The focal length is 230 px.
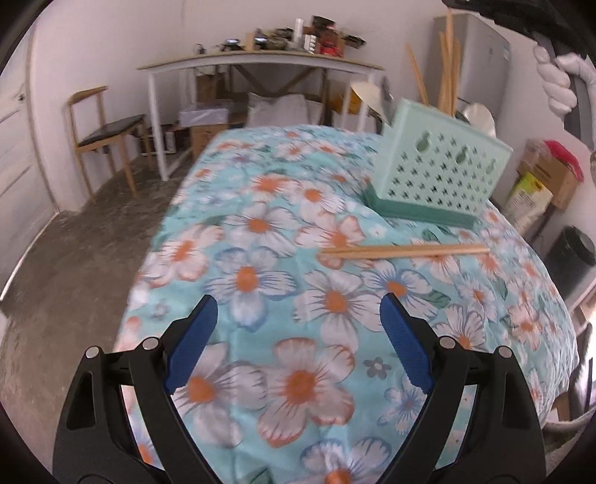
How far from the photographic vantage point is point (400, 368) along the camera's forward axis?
0.123 meters

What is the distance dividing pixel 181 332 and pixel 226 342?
6.1 centimetres

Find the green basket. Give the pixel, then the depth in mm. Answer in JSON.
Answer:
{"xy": [443, 175], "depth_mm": 227}

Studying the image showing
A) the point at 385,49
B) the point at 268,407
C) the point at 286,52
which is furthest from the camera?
the point at 385,49

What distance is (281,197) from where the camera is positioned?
0.231 meters

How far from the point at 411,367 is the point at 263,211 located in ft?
0.582

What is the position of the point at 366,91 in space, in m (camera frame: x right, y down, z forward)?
(0.076, -0.166, 0.216)

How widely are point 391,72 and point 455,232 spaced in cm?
226.0

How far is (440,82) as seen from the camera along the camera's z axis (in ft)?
4.729

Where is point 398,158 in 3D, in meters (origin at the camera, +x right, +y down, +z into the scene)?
(0.105, -0.084, 0.219)

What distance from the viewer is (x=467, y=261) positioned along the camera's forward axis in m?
0.211

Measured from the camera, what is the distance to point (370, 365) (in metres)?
0.125

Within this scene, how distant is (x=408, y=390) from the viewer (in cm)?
11.1

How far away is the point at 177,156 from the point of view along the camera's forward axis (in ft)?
4.760

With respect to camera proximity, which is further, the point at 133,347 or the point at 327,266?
the point at 327,266

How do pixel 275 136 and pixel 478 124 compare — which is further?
pixel 275 136

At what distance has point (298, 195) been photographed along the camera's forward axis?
0.235m

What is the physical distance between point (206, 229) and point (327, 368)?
14.5 cm
